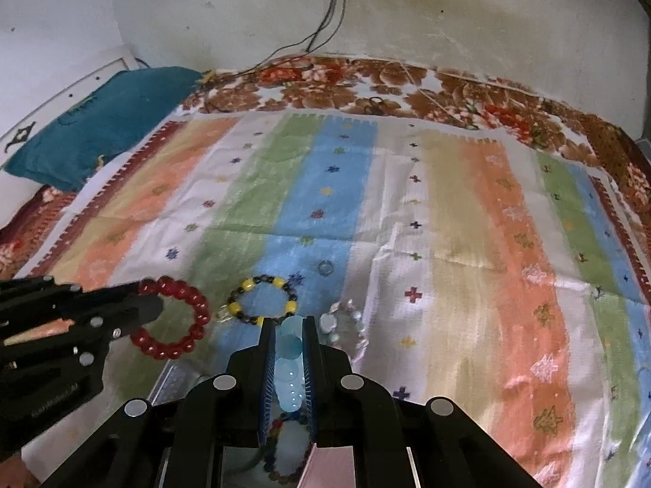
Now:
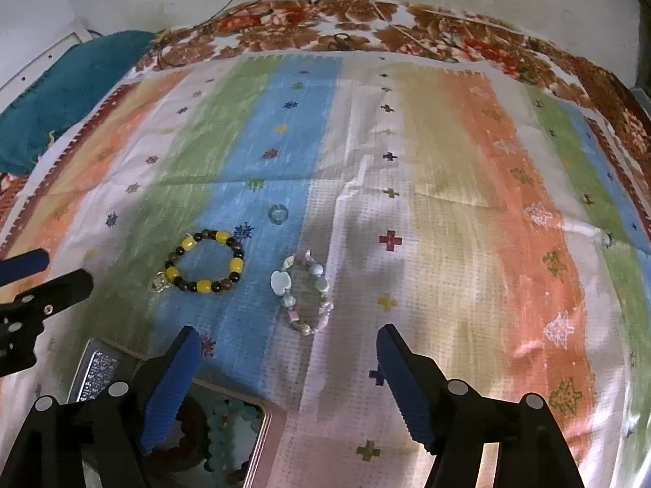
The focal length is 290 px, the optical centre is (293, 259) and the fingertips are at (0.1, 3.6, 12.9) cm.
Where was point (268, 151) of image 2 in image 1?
[316, 211]
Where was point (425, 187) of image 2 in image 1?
[442, 252]
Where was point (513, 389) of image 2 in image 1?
[503, 412]
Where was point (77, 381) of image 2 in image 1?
[155, 389]
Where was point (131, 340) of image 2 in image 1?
[195, 360]
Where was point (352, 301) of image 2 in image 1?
[381, 340]
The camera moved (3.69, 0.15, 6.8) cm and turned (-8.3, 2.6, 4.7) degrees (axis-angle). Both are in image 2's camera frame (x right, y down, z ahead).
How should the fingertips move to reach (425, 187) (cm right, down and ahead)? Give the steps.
Match in image 1: (442, 252)
Lens distortion: too large to triangulate
Estimated depth ~ 27.0 cm
Right of the camera ~ 13.6 cm
Down from the camera ~ -7.4 cm
From the fingertips = (right, down, depth) - fingertips = (13.6, -7.4, 27.0) - (0.1, 3.6, 12.9) = (13.5, -11.0, 14.1) cm
Between the fingers? no
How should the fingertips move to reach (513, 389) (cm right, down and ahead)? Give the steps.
Match in image 1: (503, 412)
Lens distortion: too large to triangulate
Estimated depth ~ 16.4 cm
Right of the camera ~ 17.7 cm
Down from the camera ~ 10.5 cm
From the fingertips = (right, down, depth) - fingertips = (17.7, 10.5, 16.4) - (0.1, 3.6, 12.9) = (17.6, 6.9, 3.5) cm
Between the fingers? no
